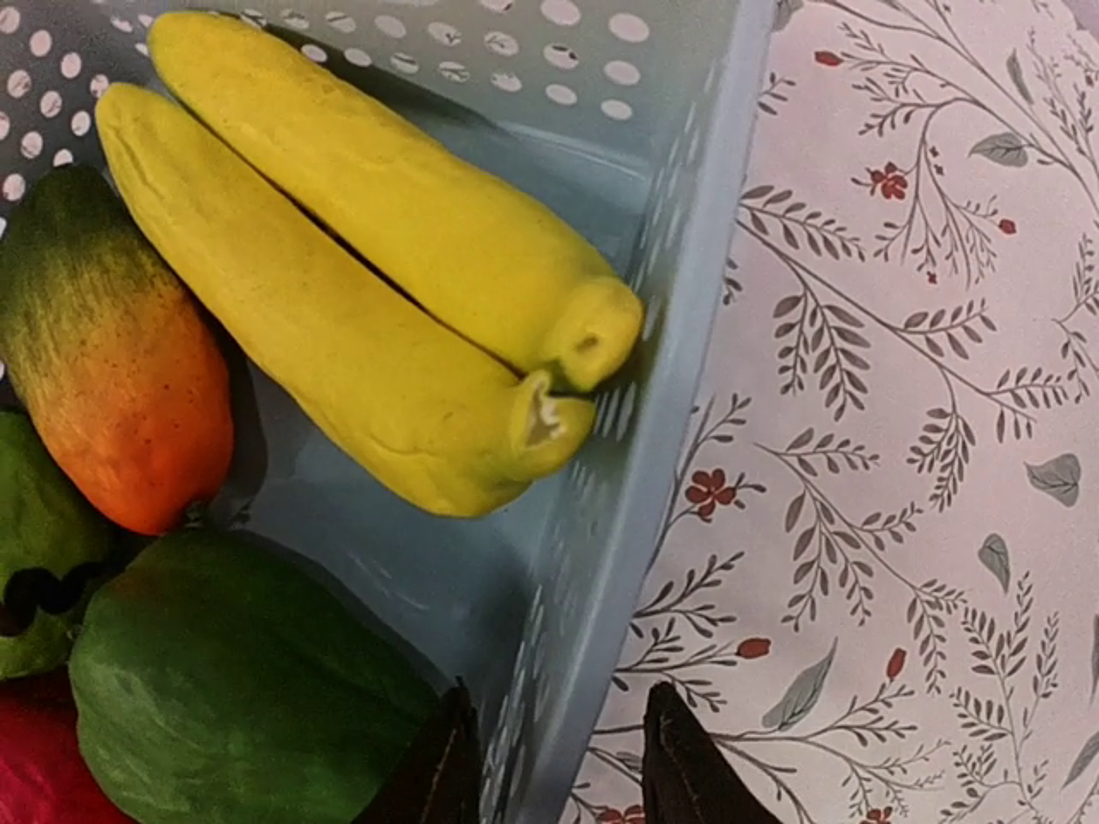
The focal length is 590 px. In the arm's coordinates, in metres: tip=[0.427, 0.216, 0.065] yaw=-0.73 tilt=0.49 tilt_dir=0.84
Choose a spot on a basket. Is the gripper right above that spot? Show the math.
Basket: pixel (612, 103)
Where the gripper would land: (560, 707)
Offset right in the picture ≈ 0.015 m
Offset up in the picture ≈ 0.124 m
Picture right, in the arm's axes = (cos(yaw), sin(yaw)) = (cos(-0.73), sin(-0.73)) = (0.745, -0.667)
Picture up, in the arm's axes = (-sin(yaw), cos(yaw)) = (0.667, 0.745)
Move = offset right × picture right + offset up × picture up = 0.015 × (0.745, -0.667) + 0.124 × (0.667, 0.745) = (0.094, 0.082) m
Target = tip + move = (0.427, 0.216) + (0.094, 0.082) = (0.521, 0.298) m
Distance to move = √(0.094² + 0.082²) = 0.125 m
Lined up (within 0.02 m)? 0.125 ≥ 0.02, so no
